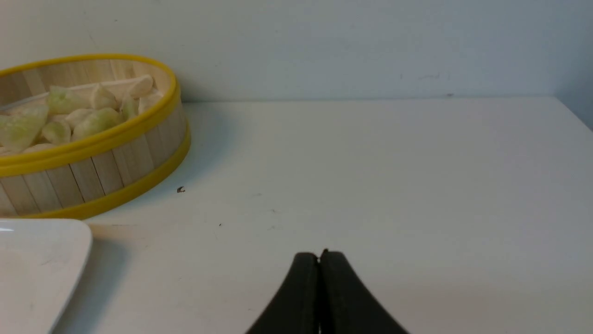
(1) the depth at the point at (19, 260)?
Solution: Somewhere near 33.7 centimetres.
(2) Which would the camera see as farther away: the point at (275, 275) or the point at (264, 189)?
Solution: That's the point at (264, 189).
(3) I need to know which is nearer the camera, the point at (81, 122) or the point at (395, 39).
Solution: The nearer one is the point at (81, 122).
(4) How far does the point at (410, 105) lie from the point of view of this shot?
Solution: Maybe 55.7 centimetres.
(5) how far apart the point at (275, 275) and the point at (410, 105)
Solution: Just about 33.6 centimetres.
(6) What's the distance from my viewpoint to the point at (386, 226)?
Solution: Roughly 35.5 centimetres.
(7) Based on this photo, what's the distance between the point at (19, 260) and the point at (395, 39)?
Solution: It comes to 45.8 centimetres.
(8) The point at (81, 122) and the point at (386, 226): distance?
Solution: I get 32.5 centimetres.
